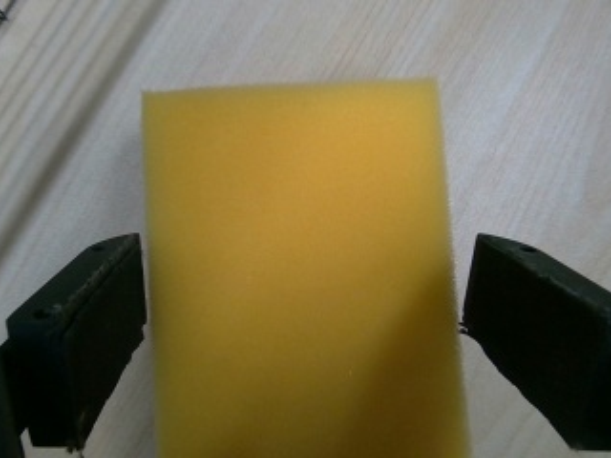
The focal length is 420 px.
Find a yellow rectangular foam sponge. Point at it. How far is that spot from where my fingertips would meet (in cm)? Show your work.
Where the fingertips would meet: at (304, 256), depth ≈ 11.4 cm
Yellow rectangular foam sponge: at (306, 367), depth ≈ 8.5 cm
Ahead = object depth − fingertip depth = 8.5 − 11.4 = -2.9 cm
Right of the fingertips ≈ -0.2 cm
Down from the fingertips ≈ 2.1 cm
Straight-line distance = √(ahead² + right² + down²) = √((-2.9)² + (-0.2)² + 2.1²) = 3.6 cm
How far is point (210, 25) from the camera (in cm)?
12.6
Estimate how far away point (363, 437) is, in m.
0.090
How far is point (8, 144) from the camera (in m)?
0.122
